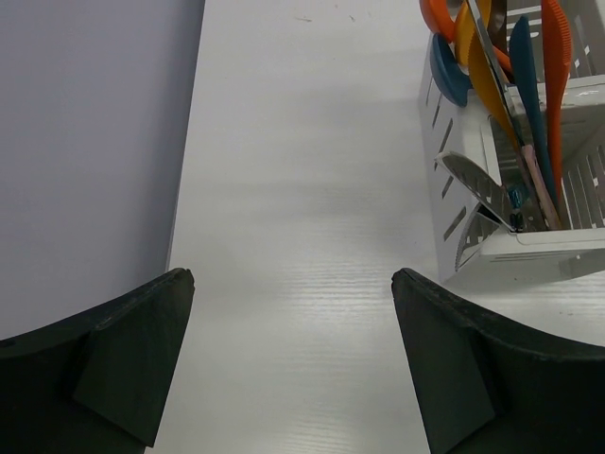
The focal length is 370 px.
Tell me the distance from the viewpoint to the point at x=94, y=157. A rough figure will do. Answer in a sentence. -> The z-distance from the camera to the point at x=94, y=157 is 31 centimeters.
Give the depth of the point at x=400, y=265 relative to the camera. A rough figure will do. Answer in a sentence. -> The point at x=400, y=265 appears at a camera distance of 33 centimeters.
Which is farther away in this picture, the point at x=67, y=175 or the point at x=216, y=264? Answer in a sentence. -> Measured from the camera, the farther of the point at x=67, y=175 and the point at x=216, y=264 is the point at x=216, y=264.
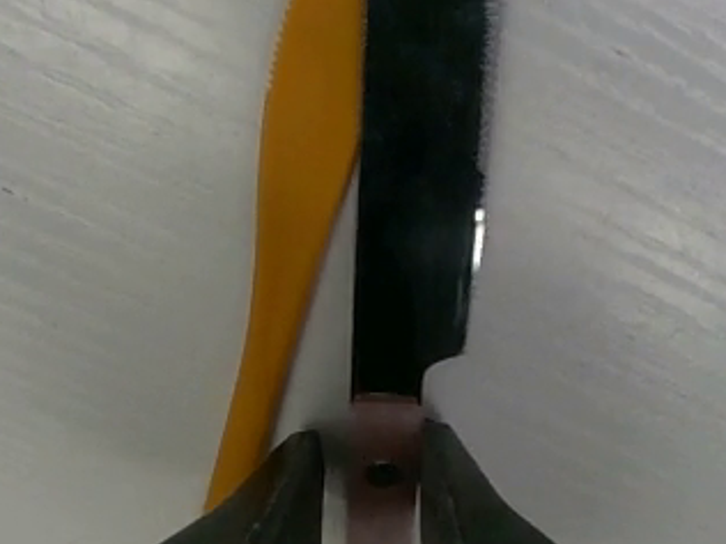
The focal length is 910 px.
Tell me the distance from the viewpoint to the point at x=348, y=102. A rough figure will do. Answer in a sentence. -> The z-distance from the camera to the point at x=348, y=102 is 12 centimeters.
Give the depth of the point at x=214, y=542 relative to the camera. A rough figure will do. Answer in a sentence. -> The point at x=214, y=542 appears at a camera distance of 9 centimeters.
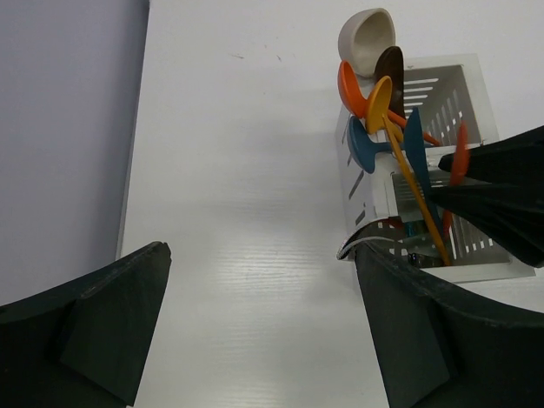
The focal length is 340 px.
Tell me the distance from the viewpoint to the point at x=196, y=80. A rough figure will do. Answer in a sentence. -> The z-distance from the camera to the point at x=196, y=80 is 44 centimeters.
Give the depth of the point at x=88, y=338 relative to the camera. A rough figure will do. Answer in a sentence. -> The point at x=88, y=338 appears at a camera distance of 9 centimeters.
